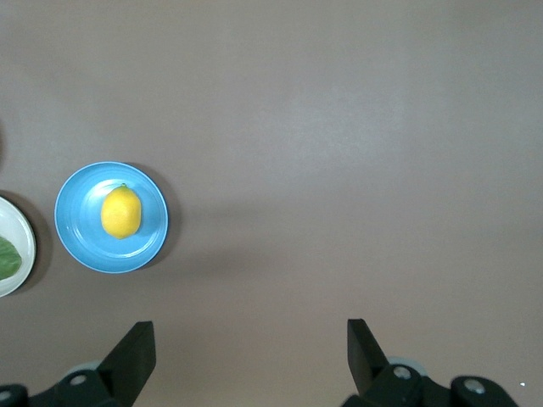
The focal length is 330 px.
If a robot misplaced the lemon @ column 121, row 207 onto the leaf's location, which direction in the image fixes it, left or right? Right.
With a single light equally far from each, which of the blue plate @ column 104, row 253 or the lemon would shade a tinier patch of the surface behind it? The lemon.
Which way, left or right, should the lemon be pushed, as seen from the camera, to bring it to the middle of the picture? Right.
If you rescaled a life-size picture of the blue plate @ column 104, row 253 to the real size of the lemon, would it get bigger? No.
